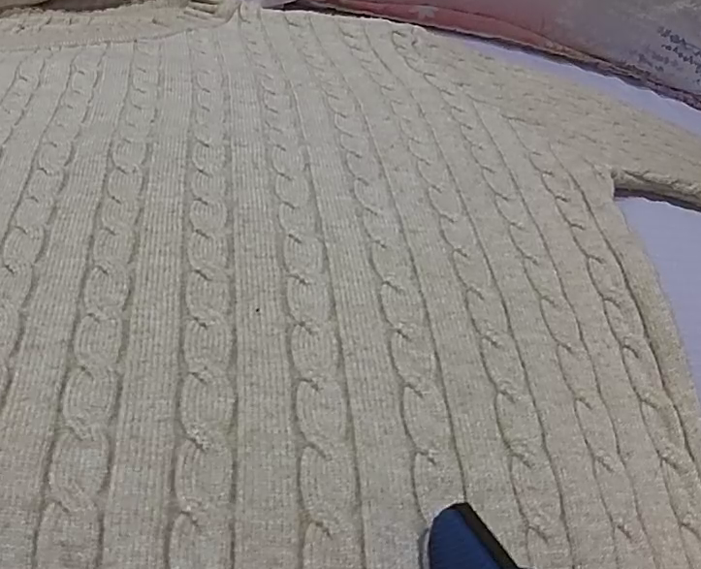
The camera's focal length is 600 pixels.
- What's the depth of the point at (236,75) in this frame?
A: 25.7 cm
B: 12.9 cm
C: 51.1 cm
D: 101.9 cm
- A
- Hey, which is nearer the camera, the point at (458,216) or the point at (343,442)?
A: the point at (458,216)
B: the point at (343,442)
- B
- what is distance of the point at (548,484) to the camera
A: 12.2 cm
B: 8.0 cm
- A
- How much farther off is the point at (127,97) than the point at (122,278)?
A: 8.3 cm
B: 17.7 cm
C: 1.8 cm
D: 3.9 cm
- A
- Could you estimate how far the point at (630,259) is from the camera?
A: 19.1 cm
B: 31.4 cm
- A
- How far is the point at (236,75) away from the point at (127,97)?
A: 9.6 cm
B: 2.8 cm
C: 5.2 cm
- C
